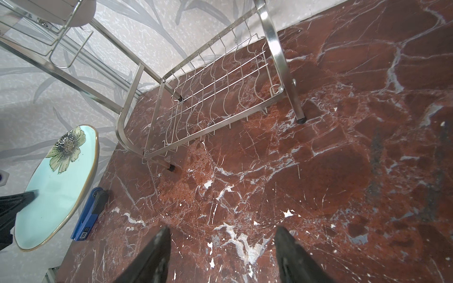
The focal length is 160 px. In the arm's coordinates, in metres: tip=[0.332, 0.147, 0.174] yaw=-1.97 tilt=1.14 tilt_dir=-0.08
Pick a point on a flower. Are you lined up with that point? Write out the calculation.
Flower: at (66, 147)
Going straight down, the gripper lands at: (289, 243)
Offset right in the image ≈ -0.337 m
Offset up in the image ≈ 0.155 m
Image right, in the arm's axes = (cos(yaw), sin(yaw)) = (cos(-1.97), sin(-1.97)) = (-0.389, -0.921)
Image up, in the arm's axes = (-sin(yaw), cos(yaw)) = (0.921, -0.389)
Move = offset right × image right + offset up × image up = -0.337 × (-0.389, -0.921) + 0.155 × (0.921, -0.389) = (0.274, 0.250) m
Goal = tip + move = (0.332, 0.147) + (0.274, 0.250) = (0.606, 0.397) m
Length of the move = √(0.274² + 0.250²) = 0.371 m
Lined up (within 0.02 m)? 0.371 ≥ 0.02, so no
